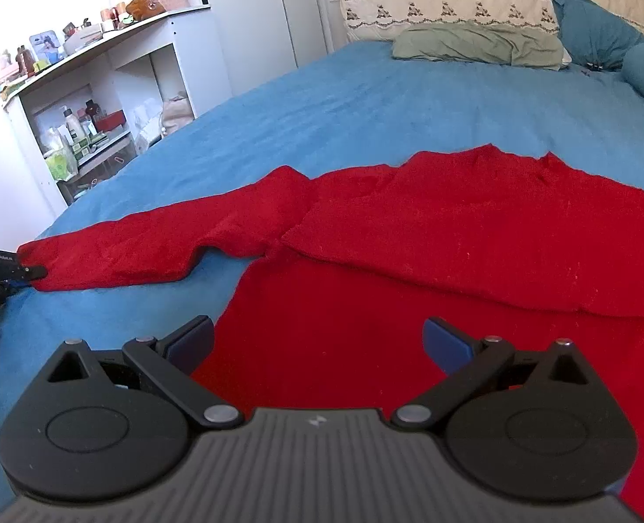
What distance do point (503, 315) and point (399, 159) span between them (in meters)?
0.28

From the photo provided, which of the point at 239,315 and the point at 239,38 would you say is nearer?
the point at 239,315

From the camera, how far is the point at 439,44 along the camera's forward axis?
0.89 metres

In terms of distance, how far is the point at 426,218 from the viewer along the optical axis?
28.1 centimetres

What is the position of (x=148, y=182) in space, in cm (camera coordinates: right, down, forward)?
(-27.5, -12.3, 45.3)

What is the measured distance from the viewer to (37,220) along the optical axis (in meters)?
0.79

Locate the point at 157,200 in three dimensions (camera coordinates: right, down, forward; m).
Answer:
(-0.229, -0.084, 0.408)

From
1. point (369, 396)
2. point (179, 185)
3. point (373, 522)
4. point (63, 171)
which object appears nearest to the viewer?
point (373, 522)

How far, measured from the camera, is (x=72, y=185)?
809mm

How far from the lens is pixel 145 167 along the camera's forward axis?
1.623 ft

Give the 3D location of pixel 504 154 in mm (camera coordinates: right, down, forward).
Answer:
(231, -133, 350)

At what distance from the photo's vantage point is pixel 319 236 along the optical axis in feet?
0.93

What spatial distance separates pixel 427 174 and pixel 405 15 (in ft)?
4.20

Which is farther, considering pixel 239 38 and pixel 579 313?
pixel 239 38

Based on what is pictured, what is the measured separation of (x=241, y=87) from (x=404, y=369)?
105.2 centimetres

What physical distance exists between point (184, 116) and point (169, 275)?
2.499ft

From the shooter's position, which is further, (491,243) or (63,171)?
(63,171)

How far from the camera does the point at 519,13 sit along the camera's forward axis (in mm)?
878

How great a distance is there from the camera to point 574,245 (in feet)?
0.73

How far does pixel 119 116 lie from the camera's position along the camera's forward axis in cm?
90.3

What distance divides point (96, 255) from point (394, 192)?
34.7 centimetres

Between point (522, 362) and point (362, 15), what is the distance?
1621 mm

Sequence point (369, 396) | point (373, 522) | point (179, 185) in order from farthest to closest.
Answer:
point (179, 185) > point (369, 396) > point (373, 522)
